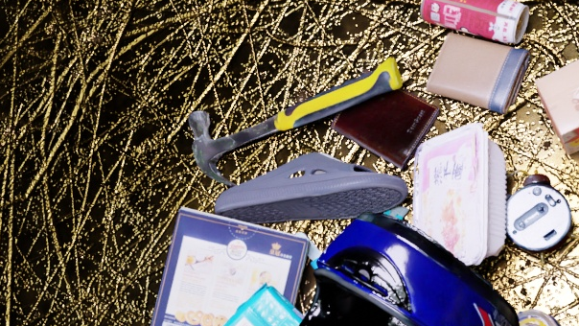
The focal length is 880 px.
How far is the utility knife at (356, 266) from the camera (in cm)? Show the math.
Opposite edges: (403, 207), (403, 311)
Real size across the line of sight ≈ 13.7 cm
Size in pixels = 311 - 207 = 104 px
Depth = focal length × real size / size in pixels = 880 × 13.7 / 104 = 115.9 cm
